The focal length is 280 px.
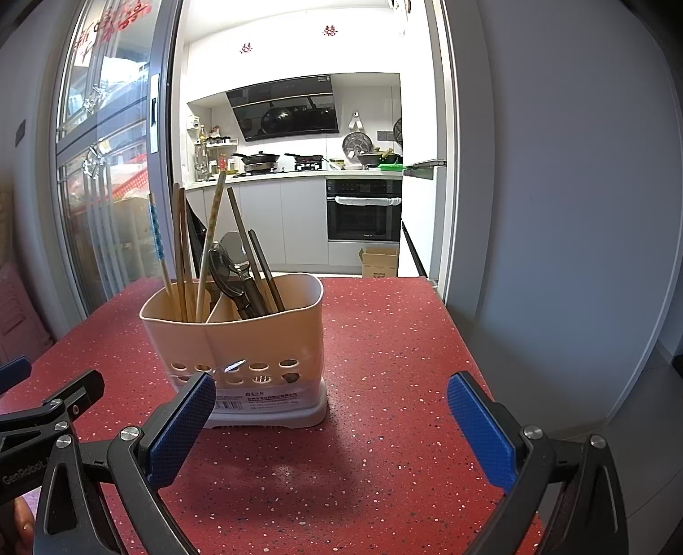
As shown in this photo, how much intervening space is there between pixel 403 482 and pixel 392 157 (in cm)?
200.1

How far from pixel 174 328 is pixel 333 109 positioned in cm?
241.8

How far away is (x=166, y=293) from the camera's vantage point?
0.230 meters

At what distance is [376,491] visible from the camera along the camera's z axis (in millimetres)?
173

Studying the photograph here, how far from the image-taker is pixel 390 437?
227 millimetres

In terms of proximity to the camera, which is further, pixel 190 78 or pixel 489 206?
pixel 190 78

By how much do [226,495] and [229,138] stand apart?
2746mm

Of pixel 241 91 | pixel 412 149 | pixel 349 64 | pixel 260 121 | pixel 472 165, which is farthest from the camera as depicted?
pixel 260 121

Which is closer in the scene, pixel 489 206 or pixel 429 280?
pixel 489 206

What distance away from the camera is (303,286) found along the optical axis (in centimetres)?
25.7

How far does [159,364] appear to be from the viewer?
0.314 metres

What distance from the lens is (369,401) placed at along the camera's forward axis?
273 mm

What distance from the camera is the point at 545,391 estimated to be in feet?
1.797

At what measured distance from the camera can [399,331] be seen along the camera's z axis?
15.91 inches

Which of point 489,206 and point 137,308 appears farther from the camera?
point 137,308

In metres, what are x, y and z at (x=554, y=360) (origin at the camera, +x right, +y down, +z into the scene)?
(0.532, 0.193, 0.508)

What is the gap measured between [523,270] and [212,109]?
2.877 meters

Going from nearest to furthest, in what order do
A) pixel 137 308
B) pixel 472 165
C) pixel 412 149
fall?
pixel 472 165
pixel 137 308
pixel 412 149

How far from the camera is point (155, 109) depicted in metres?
0.472

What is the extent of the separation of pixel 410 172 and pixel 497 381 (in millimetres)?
841

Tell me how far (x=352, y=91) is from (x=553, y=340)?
2397 mm

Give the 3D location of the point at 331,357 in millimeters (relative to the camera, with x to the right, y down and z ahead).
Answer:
(-13, 104, 349)

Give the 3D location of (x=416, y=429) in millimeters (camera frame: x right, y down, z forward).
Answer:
(76, 147, 234)
